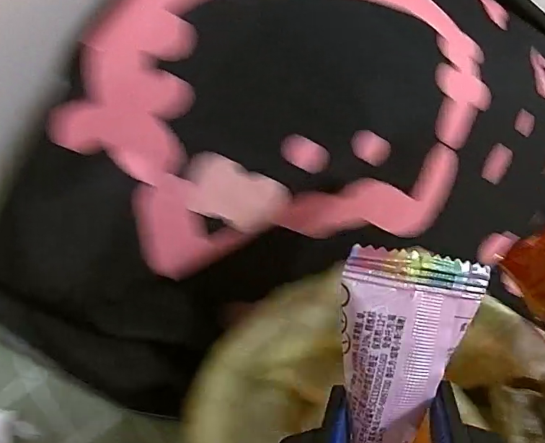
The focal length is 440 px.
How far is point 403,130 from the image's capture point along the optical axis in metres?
0.296

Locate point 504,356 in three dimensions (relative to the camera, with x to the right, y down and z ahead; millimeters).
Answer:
(151, 87, 252)

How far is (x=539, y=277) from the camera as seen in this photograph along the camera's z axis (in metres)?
0.170

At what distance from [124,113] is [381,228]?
0.204 metres

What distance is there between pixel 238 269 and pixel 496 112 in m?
0.284

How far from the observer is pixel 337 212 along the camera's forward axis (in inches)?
11.77

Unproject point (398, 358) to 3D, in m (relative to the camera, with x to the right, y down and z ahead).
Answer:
(0.028, 0.031, 0.093)

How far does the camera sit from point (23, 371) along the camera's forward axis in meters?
0.240

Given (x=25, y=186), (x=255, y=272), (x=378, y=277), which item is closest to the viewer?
(x=378, y=277)

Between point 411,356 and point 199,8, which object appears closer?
point 411,356

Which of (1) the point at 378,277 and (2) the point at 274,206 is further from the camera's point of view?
(2) the point at 274,206

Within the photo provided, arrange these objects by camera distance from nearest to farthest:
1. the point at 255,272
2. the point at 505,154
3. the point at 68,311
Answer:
the point at 68,311, the point at 255,272, the point at 505,154

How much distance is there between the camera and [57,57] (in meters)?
0.248

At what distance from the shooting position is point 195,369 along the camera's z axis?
0.929 feet

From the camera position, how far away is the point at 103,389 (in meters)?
0.251

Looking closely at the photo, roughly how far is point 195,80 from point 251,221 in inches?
3.62

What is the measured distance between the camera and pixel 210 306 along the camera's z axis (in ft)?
0.973

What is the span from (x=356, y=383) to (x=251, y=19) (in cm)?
21.3

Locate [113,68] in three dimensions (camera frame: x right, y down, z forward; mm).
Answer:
(-86, -80, 213)

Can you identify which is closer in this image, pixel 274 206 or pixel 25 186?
pixel 25 186

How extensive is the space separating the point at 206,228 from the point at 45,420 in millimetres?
162

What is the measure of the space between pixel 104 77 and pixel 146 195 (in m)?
0.074

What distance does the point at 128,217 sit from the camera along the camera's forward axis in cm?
25.0
